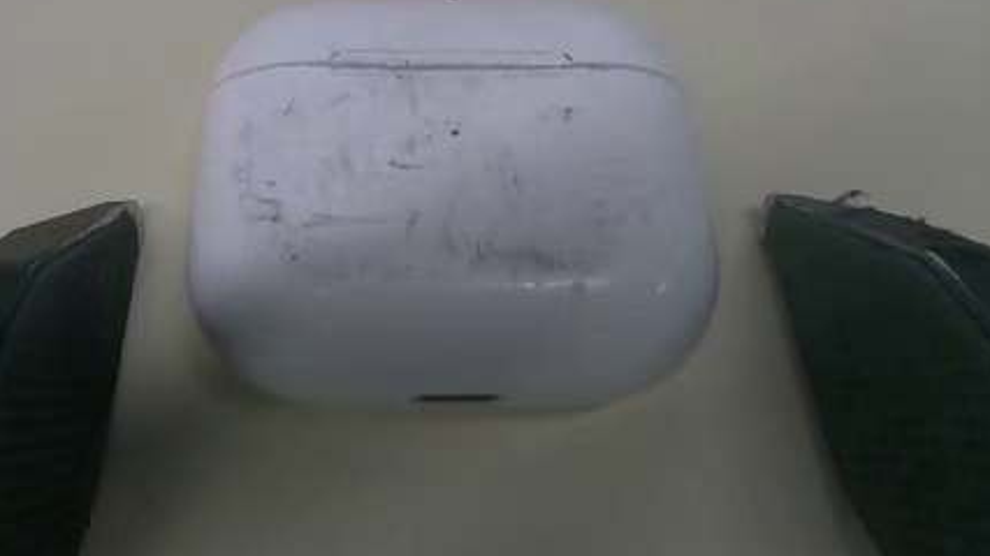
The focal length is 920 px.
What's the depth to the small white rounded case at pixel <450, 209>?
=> Approximately 0.082 m.
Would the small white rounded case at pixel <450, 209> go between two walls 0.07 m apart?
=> yes
